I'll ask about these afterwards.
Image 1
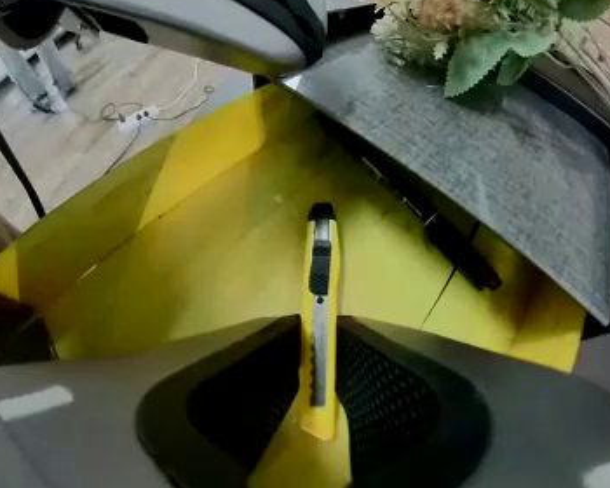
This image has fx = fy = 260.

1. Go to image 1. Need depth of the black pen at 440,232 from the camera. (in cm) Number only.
13.2
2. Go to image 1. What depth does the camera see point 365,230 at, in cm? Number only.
14.2
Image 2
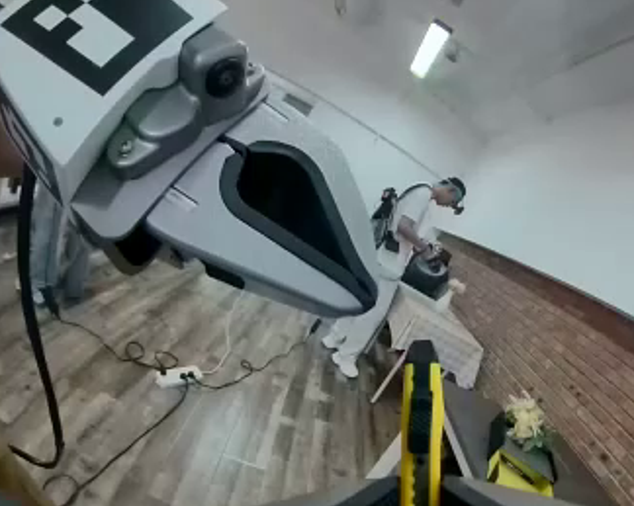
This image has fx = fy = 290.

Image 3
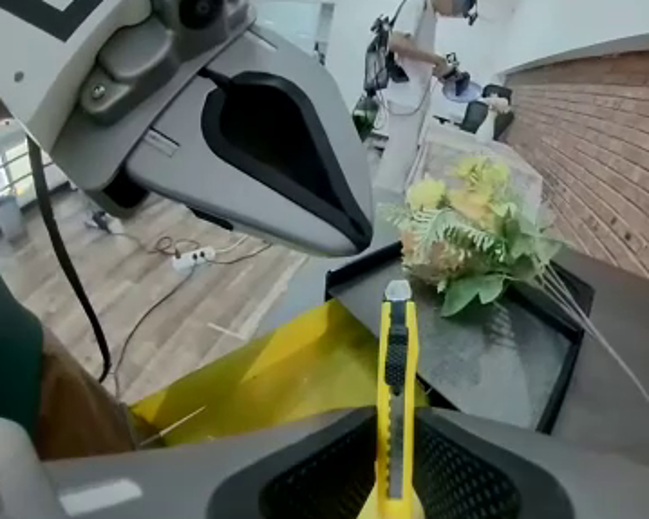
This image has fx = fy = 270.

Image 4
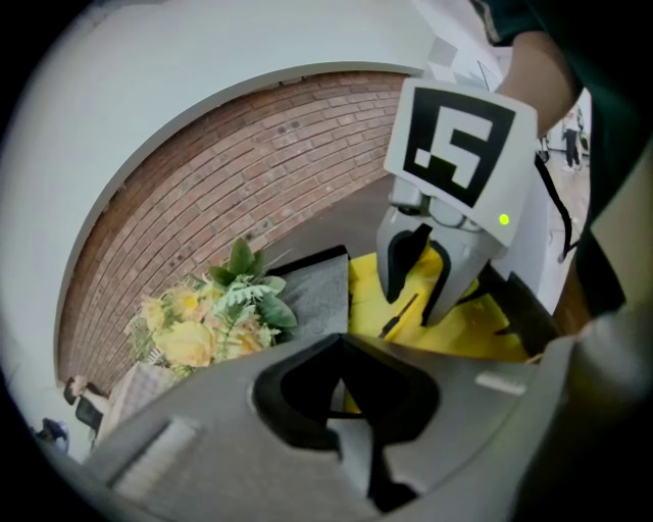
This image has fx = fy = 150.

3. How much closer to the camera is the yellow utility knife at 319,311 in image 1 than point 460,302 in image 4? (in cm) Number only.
2.4
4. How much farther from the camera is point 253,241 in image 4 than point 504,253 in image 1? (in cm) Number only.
56.1
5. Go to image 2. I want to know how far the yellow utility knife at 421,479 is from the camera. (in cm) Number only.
8.6
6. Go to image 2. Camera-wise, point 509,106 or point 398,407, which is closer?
point 398,407
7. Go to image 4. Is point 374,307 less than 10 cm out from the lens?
no
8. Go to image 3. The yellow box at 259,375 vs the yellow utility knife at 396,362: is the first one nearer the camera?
no
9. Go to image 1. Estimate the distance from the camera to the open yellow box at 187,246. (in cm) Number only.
13.6
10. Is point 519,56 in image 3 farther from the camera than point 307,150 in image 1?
yes
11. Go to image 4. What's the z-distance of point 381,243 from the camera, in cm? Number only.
16.7
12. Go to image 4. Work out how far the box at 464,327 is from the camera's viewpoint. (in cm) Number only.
12.7
